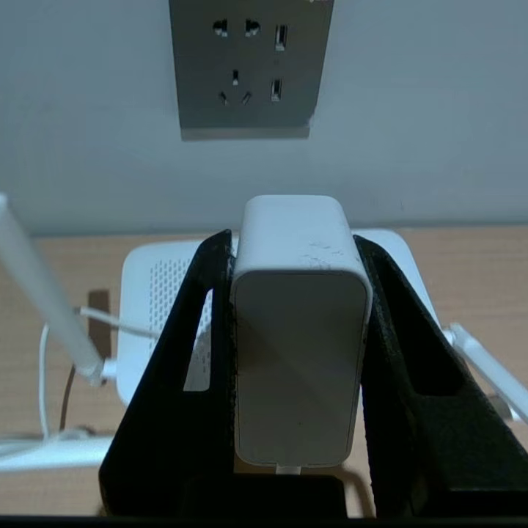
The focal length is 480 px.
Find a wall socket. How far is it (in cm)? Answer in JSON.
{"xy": [248, 42], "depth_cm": 24.8}
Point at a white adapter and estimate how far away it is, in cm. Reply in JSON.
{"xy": [300, 290], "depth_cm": 8.7}
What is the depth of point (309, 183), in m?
0.330
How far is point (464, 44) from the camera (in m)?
0.269
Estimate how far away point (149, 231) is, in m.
0.351
